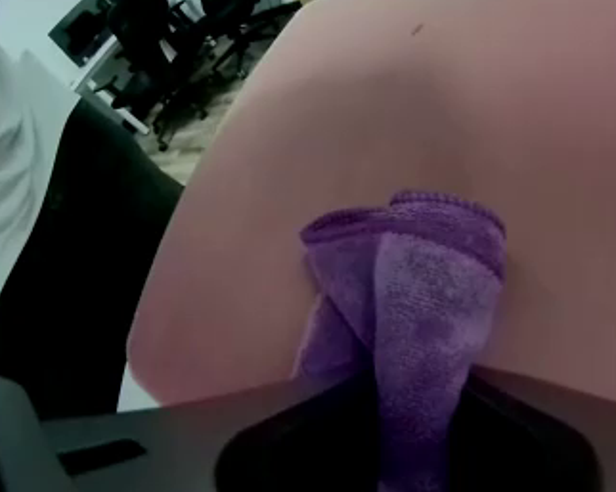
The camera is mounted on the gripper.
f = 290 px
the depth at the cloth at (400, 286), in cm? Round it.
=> I'd say 9 centimeters.
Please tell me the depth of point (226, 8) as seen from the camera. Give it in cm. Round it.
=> I'd estimate 182 centimeters.
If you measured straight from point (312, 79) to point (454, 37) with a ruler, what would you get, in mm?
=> ~121 millimeters
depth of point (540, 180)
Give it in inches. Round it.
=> Roughly 4 inches from the viewpoint.
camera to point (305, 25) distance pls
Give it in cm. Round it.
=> Its depth is about 29 centimeters.
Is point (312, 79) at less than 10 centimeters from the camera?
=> no
